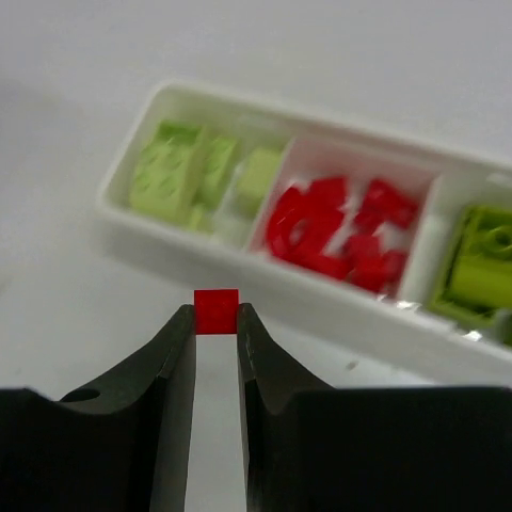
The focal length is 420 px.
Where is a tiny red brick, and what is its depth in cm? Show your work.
Pixel: (217, 306)
Opposite edges: (216, 289), (216, 334)
Span in the image = 334 − 289 = 45 px
Physical span ≈ 1.6 cm
Distance = focal length × physical span ÷ span in the image = 420 × 1.6 ÷ 45 = 14.9 cm
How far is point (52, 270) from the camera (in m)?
0.30
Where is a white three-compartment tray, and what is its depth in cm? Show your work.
Pixel: (482, 181)
Opposite edges: (322, 337), (376, 132)
Span in the image = √((376 − 322)² + (337 − 132)²) = 212 px
Physical span ≈ 12.2 cm
Distance = focal length × physical span ÷ span in the image = 420 × 12.2 ÷ 212 = 24.2 cm
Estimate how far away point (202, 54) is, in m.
0.34
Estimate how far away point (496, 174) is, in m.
0.21
